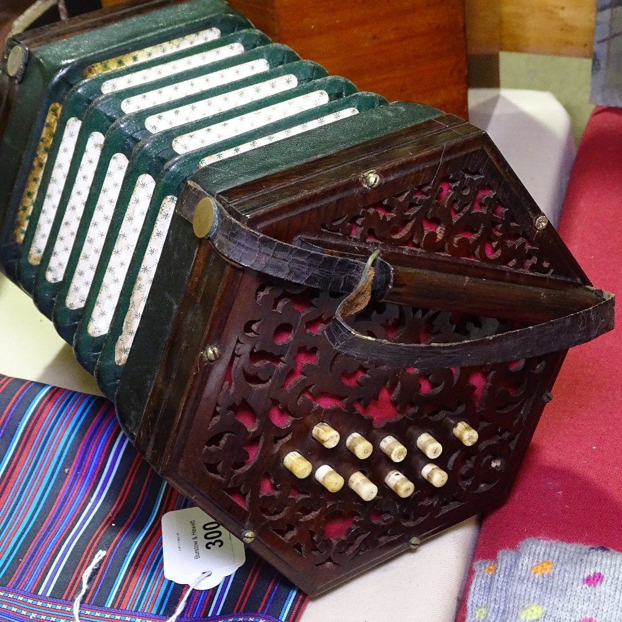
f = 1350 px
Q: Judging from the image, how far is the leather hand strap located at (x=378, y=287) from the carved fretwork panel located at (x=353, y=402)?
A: Just about 5.3 cm.
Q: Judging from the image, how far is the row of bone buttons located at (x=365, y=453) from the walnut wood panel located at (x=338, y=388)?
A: Just about 2.8 cm.
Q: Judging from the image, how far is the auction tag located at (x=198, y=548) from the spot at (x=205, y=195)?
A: Just about 18.3 cm.
